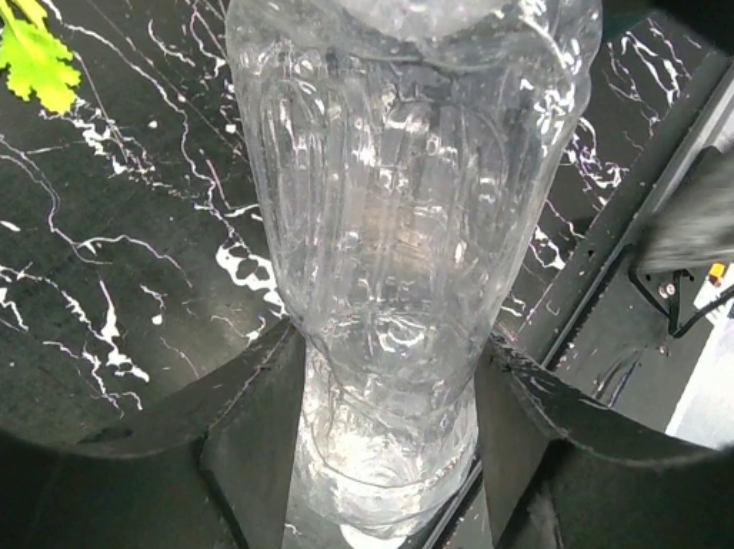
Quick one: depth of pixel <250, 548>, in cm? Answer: 9.4 centimeters
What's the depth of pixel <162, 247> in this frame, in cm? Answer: 34.9 centimeters
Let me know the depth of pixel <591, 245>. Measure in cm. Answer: 48.0 centimeters
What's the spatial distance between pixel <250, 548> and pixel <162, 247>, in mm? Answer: 283 millimeters
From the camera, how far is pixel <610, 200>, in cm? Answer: 49.8 centimeters
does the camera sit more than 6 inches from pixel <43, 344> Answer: yes
